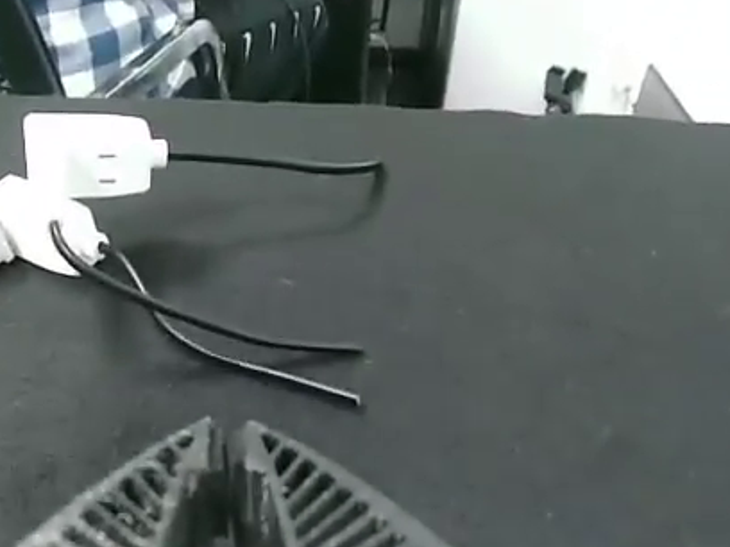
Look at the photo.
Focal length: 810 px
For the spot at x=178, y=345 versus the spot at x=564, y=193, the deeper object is the spot at x=564, y=193.
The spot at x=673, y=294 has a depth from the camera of 12.5 in.
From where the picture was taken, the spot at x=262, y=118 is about 16.1 in away.
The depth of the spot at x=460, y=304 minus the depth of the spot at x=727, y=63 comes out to -27.7 in.
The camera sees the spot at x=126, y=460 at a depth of 9.8 in.
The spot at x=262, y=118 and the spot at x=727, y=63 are 30.9 in apart.
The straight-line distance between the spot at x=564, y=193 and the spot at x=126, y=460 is 8.6 in.
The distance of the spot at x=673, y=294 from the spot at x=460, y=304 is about 3.1 in.
